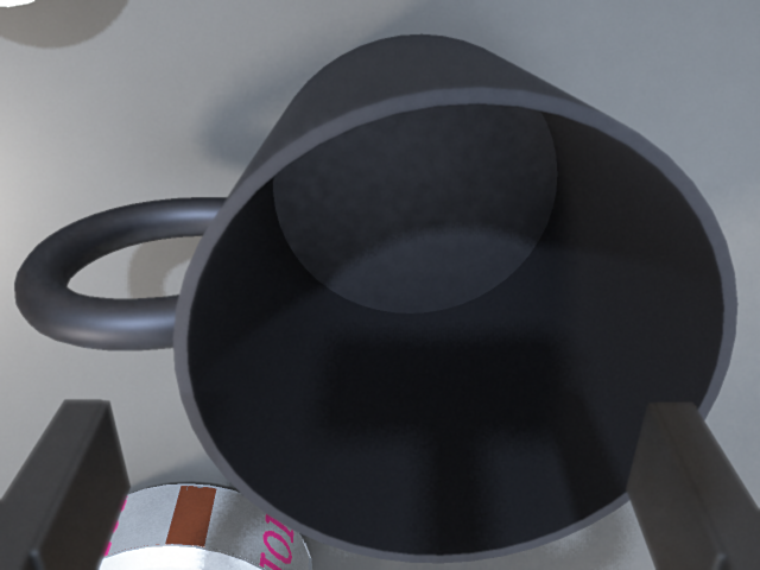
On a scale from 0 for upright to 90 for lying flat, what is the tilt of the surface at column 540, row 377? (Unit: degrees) 5
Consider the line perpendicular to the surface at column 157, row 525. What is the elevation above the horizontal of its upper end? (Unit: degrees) 0
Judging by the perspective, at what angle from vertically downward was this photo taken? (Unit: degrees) 29
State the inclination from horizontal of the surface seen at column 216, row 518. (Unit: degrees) 90
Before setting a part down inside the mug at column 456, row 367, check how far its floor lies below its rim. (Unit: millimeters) 85
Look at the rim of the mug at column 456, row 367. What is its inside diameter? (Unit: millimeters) 93
